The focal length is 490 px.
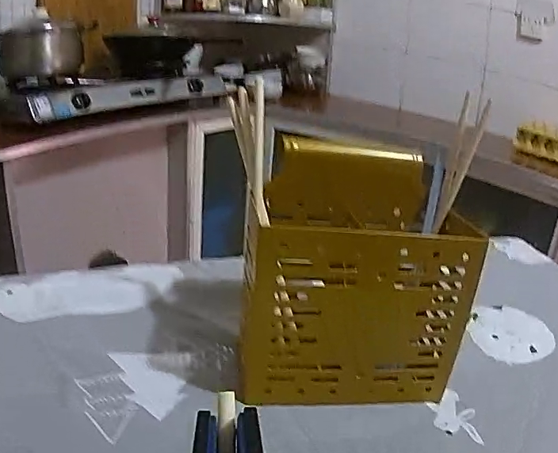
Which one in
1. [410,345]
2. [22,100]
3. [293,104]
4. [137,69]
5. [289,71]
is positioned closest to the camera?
[410,345]

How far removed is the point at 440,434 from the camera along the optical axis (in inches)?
12.11

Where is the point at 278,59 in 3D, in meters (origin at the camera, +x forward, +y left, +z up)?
(2.100, -0.011, 0.745)

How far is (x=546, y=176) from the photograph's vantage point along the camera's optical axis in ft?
3.890

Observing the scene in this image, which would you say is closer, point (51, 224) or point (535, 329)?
point (535, 329)

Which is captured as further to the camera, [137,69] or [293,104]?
[293,104]

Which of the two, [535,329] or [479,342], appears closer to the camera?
[479,342]

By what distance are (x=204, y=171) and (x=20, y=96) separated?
634mm

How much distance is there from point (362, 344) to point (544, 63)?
5.663ft

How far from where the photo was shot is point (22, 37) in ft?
3.589

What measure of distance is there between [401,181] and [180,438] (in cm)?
23.9

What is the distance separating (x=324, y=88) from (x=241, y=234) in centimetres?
78.8

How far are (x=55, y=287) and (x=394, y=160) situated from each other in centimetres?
31.2

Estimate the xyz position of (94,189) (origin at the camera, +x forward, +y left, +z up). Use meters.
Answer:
(1.235, 0.482, 0.108)

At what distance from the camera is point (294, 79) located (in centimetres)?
204.7

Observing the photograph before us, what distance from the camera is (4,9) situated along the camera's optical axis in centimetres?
132.1

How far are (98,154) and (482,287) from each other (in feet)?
3.324

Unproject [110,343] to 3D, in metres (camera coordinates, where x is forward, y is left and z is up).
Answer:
(0.357, 0.131, -0.089)

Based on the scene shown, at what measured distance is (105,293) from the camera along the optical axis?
41.7cm

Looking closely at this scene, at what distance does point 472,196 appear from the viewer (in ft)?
4.436

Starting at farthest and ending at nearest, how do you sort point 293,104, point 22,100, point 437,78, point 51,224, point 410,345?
point 437,78
point 293,104
point 51,224
point 22,100
point 410,345

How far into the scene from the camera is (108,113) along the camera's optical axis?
1.233 metres

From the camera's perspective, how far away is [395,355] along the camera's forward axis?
321mm
